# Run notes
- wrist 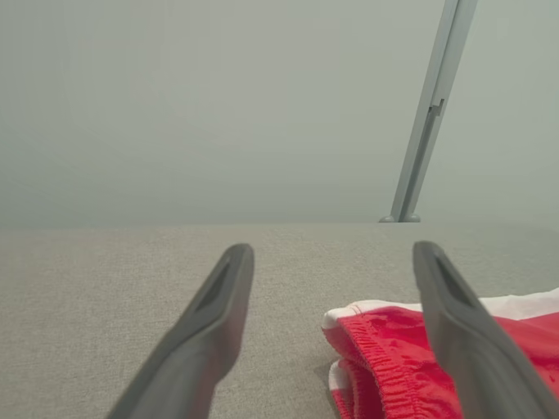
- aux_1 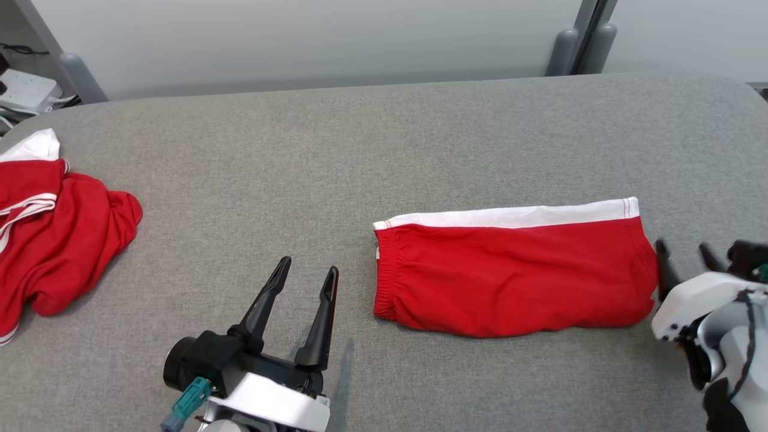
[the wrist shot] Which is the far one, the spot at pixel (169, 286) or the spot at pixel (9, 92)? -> The spot at pixel (9, 92)
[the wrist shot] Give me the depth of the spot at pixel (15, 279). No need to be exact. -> About 32 cm
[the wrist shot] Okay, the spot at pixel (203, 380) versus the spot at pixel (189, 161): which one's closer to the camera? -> The spot at pixel (203, 380)
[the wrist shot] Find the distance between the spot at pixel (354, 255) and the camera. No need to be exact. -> About 41 cm
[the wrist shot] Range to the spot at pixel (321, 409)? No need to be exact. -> About 23 cm
